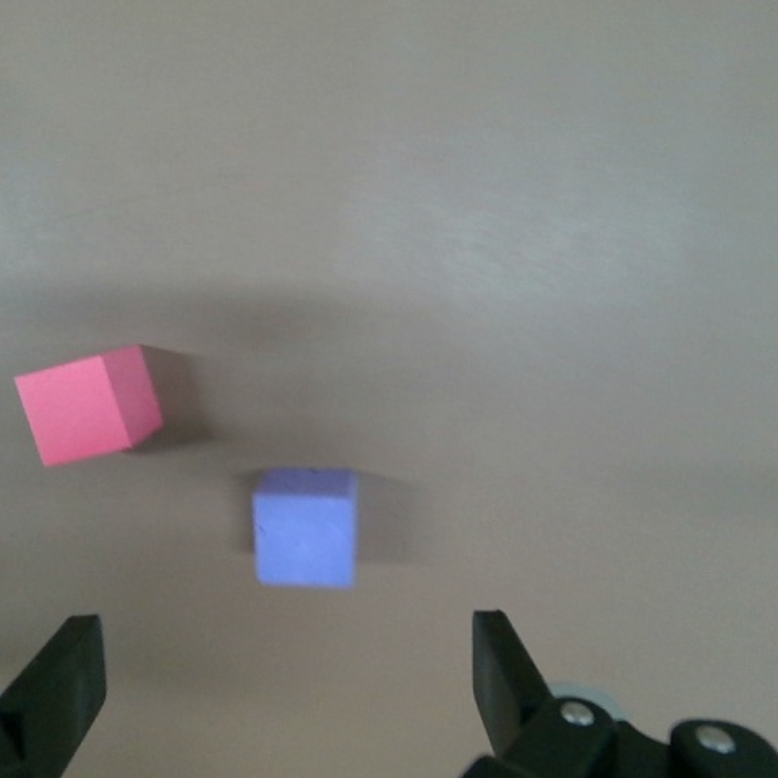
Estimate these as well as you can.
1. How should the gripper move laterally to back off from the red block @ (91, 406): to the right or to the left?
Right
2. Pretend the robot grabs the light-blue cube @ (303, 509) and brings it to the red block @ (91, 406). Does the gripper carry it left or right in the frame?
Left
